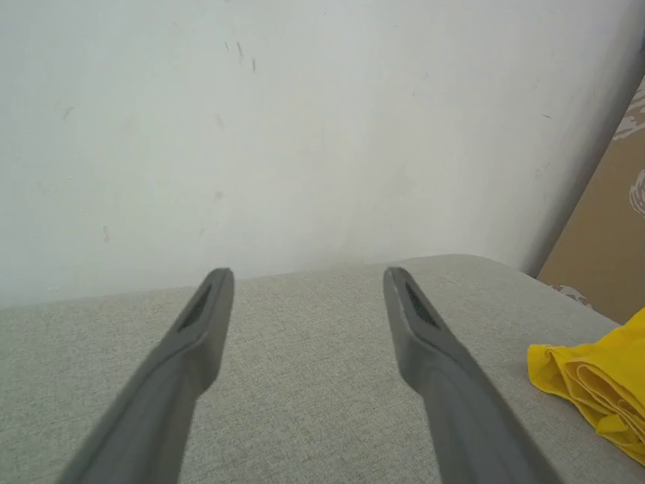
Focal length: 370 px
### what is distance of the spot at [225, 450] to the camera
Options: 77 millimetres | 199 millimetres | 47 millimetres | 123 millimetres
199 millimetres

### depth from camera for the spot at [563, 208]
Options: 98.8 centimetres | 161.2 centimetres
98.8 centimetres

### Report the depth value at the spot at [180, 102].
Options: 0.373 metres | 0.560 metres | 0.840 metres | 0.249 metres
0.373 metres

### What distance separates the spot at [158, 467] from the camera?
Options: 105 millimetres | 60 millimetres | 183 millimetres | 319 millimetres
60 millimetres

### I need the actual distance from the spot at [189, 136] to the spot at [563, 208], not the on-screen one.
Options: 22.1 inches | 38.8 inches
38.8 inches

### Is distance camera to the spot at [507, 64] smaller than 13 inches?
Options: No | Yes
No

